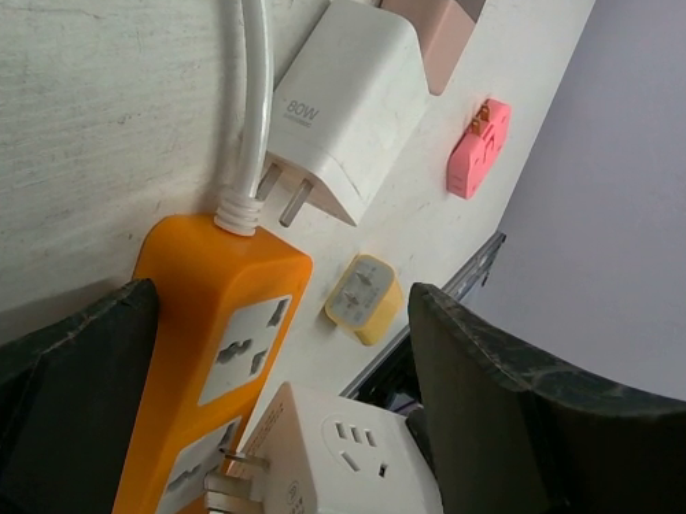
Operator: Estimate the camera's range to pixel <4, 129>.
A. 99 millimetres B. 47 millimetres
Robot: A
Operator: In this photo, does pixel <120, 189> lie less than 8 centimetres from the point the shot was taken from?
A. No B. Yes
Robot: A
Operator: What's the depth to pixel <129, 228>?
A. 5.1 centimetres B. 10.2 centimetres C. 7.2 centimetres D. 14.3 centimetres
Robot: D
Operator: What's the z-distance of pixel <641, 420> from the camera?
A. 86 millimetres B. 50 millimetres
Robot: B
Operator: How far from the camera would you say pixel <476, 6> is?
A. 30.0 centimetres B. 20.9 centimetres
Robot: B
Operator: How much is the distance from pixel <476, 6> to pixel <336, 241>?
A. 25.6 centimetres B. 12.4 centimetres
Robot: B
